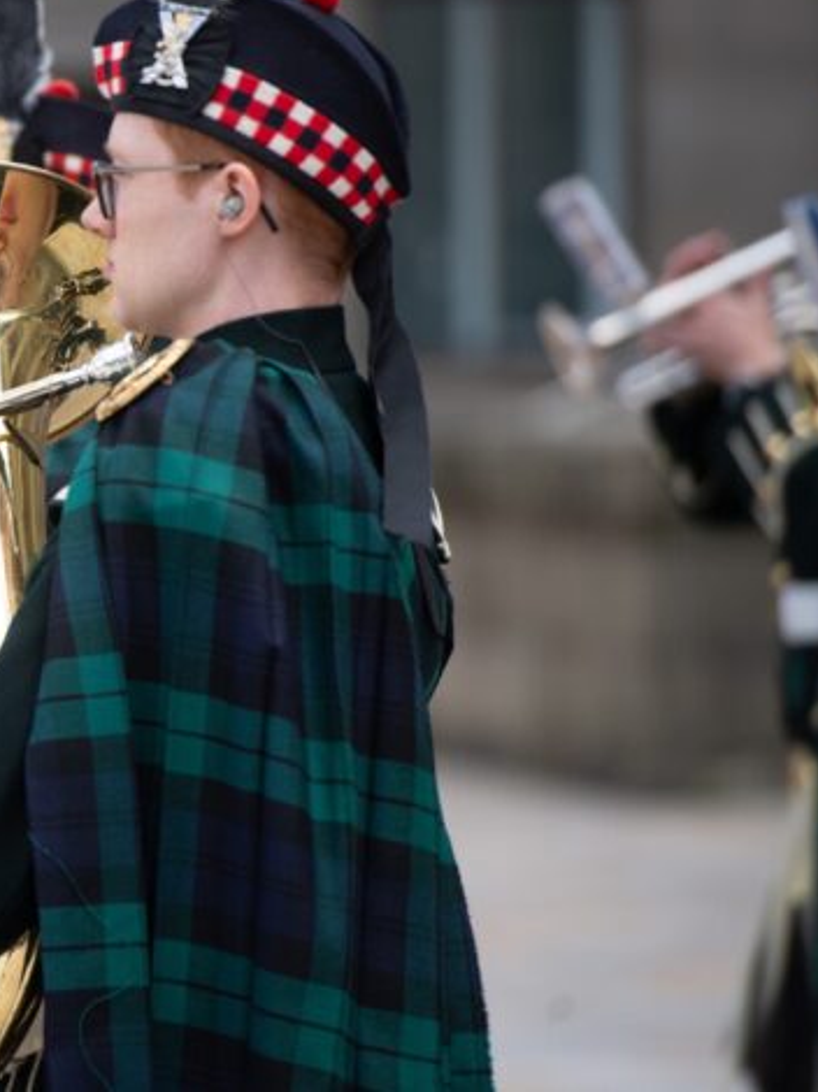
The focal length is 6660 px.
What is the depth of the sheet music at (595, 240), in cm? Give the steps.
Edge pixels: (557, 180), (630, 302)
Real size ≈ 25.9 cm
Size in pixels = √((630 − 557)² + (302 − 180)²) = 142 px
Distance = focal length × real size ÷ size in pixels = 6660 × 25.9 ÷ 142 = 1214.7 cm
